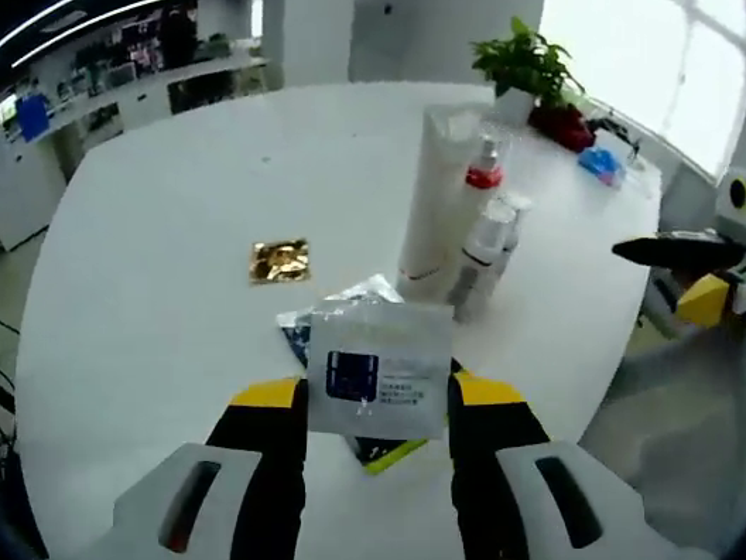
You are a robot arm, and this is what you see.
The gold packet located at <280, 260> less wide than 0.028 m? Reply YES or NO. NO
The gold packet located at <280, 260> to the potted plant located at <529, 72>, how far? Around 0.868 m
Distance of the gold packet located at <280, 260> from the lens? Around 0.320 m
